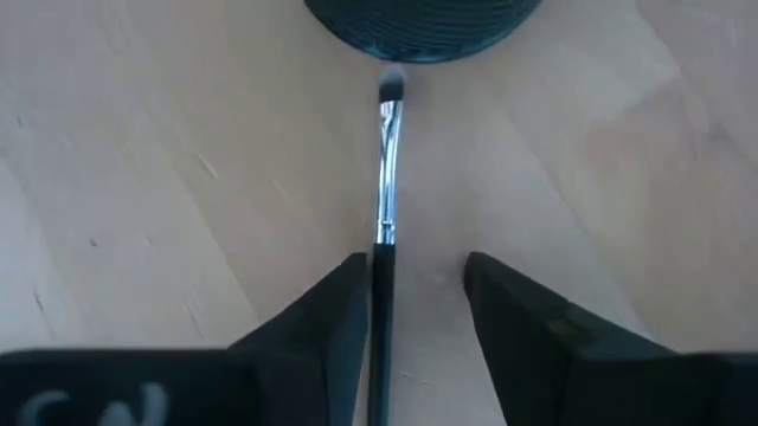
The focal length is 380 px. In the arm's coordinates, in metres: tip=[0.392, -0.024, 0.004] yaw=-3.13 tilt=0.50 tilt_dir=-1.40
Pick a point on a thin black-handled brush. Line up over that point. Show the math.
Thin black-handled brush: at (387, 178)
Where the gripper would land: (414, 276)
Offset right in the picture ≈ -0.007 m
Offset up in the picture ≈ 0.027 m
Picture right, in the arm's axes = (cos(yaw), sin(yaw)) = (cos(-3.13), sin(-3.13)) = (-1.000, -0.012)
Picture up, in the arm's axes = (-sin(yaw), cos(yaw)) = (0.012, -1.000)
Move = offset right × picture right + offset up × picture up = -0.007 × (-1.000, -0.012) + 0.027 × (0.012, -1.000) = (0.007, -0.027) m
Goal = tip + move = (0.392, -0.024) + (0.007, -0.027) = (0.399, -0.051) m
Distance to move = √(0.007² + (-0.027)²) = 0.028 m
Lined up to begin with (within 0.02 m)? 0.028 ≥ 0.02, so no
